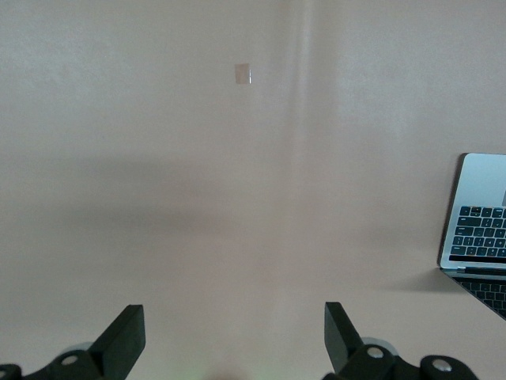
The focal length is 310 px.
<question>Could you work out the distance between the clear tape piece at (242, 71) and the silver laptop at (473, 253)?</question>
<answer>around 518mm</answer>
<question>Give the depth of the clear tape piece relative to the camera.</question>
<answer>around 479mm</answer>
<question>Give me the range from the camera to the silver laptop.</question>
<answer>around 551mm</answer>
